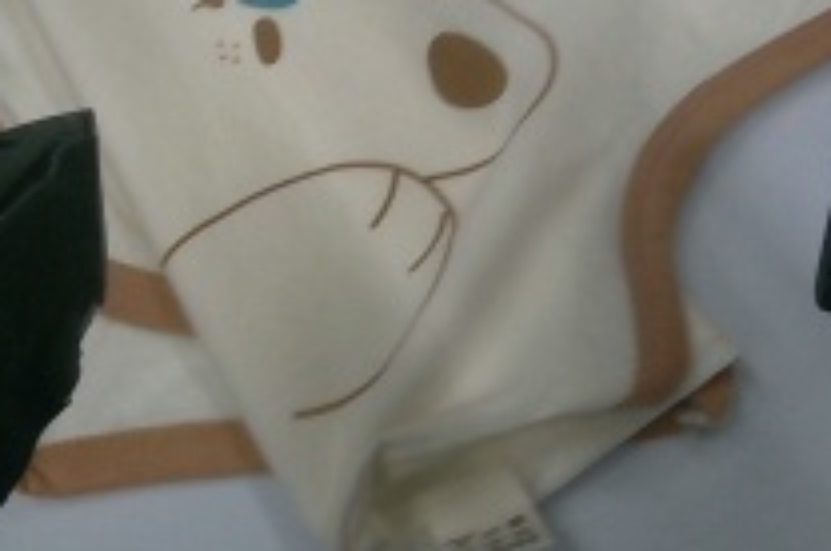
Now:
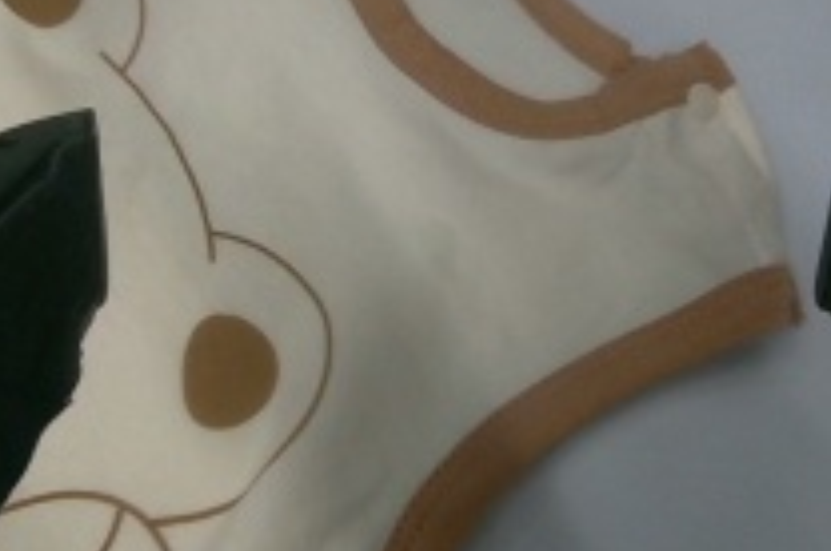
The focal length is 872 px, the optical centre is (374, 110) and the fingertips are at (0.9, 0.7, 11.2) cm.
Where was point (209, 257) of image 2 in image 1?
out of view
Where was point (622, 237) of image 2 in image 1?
out of view
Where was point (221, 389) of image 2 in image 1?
[464, 82]
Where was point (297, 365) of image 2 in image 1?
[522, 64]
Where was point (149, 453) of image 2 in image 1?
[413, 129]
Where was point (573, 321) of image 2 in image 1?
[749, 20]
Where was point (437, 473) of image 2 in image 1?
[659, 129]
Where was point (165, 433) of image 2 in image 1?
[424, 114]
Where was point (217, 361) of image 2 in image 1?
[455, 63]
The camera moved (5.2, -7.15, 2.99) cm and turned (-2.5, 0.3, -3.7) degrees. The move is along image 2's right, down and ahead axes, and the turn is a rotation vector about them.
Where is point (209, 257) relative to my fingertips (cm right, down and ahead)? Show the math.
In image 1: out of view, so can't triangulate
Depth by eye ≈ 19.4 cm
Right of the camera = (x - centre x) * depth / focal length = (209 - 374) * 19.4 / 872 = -3.7 cm
Down from the camera = (y - centre y) * depth / focal length = (257 - 110) * 19.4 / 872 = 3.3 cm
Offset = (right, down, depth) - fingertips = (-3.7, 3.3, 19.4) - (0.9, 0.7, 11.2) = (-4.6, 2.6, 8.2) cm
Would closing now pinch that exact spot? no
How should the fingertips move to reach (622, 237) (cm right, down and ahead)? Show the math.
In image 1: out of view, so can't triangulate
Depth by eye ≈ 19.6 cm
Right of the camera = (x - centre x) * depth / focal length = (622 - 374) * 19.6 / 872 = 5.6 cm
Down from the camera = (y - centre y) * depth / focal length = (237 - 110) * 19.6 / 872 = 2.9 cm
Offset = (right, down, depth) - fingertips = (5.6, 2.9, 19.6) - (0.9, 0.7, 11.2) = (4.7, 2.2, 8.4) cm
Would closing now pinch that exact spot? no
